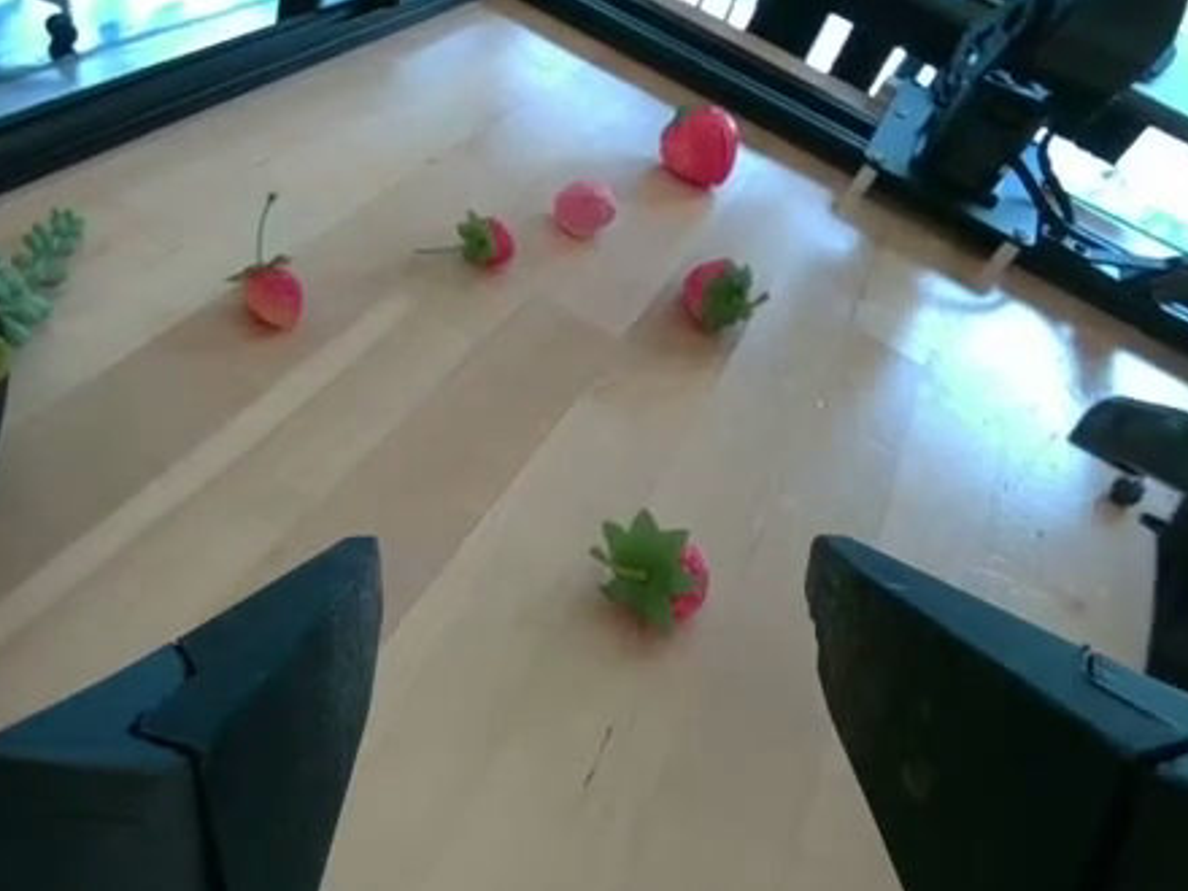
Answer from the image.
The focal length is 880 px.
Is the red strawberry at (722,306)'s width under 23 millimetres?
No.
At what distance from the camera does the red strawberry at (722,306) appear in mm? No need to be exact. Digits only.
431
